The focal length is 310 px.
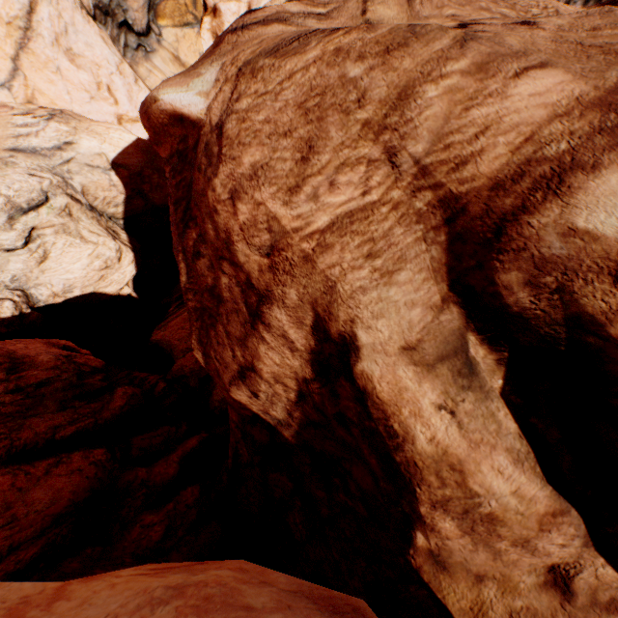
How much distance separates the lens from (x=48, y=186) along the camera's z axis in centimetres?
1086

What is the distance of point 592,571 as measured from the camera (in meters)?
4.11

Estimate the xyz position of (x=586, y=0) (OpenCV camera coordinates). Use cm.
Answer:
(1412, -1569, 1571)

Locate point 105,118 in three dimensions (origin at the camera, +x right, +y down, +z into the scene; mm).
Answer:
(-9703, -9104, 14750)

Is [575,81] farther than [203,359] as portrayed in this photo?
No

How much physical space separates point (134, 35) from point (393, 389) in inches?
1115

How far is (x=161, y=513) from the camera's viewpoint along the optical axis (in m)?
8.09

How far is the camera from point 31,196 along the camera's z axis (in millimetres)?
10375

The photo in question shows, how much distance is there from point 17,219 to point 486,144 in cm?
1358

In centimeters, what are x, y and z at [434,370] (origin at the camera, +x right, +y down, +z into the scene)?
(163, 80, 402)

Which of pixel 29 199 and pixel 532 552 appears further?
pixel 29 199

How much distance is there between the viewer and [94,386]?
945 cm

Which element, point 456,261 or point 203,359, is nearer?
point 456,261

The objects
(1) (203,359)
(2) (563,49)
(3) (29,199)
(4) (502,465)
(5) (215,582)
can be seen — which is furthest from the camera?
(3) (29,199)

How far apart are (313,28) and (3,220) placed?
11.1m

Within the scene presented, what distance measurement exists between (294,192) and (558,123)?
3.44 meters

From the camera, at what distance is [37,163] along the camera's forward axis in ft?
35.7

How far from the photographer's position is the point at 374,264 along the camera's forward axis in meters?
4.20

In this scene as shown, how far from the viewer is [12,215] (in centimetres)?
1014

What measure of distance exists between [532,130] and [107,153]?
1418 cm

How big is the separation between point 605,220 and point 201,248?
20.1 feet

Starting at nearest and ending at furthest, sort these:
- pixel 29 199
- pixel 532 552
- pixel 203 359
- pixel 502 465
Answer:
1. pixel 502 465
2. pixel 532 552
3. pixel 203 359
4. pixel 29 199

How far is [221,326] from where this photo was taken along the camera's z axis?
6469mm
